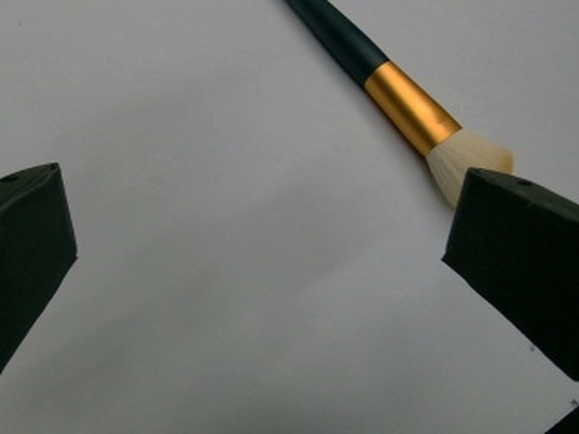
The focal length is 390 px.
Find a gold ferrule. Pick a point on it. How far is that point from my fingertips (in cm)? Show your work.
Where the fingertips would meet: pixel (256, 200), depth ≈ 10.8 cm
Gold ferrule: pixel (415, 113), depth ≈ 17.8 cm
Forward = object depth − fingertip depth = 17.8 − 10.8 = 7.0 cm
Right of the fingertips ≈ 7.5 cm
Down from the fingertips ≈ -4.3 cm
Total distance = √(forward² + right² + down²) = √(7.0² + 7.5² + (-4.3)²) = 11.1 cm
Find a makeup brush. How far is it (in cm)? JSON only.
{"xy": [453, 149], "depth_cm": 16.9}
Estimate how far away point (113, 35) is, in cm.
19.2
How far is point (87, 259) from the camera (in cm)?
15.3
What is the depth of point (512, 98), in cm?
20.5
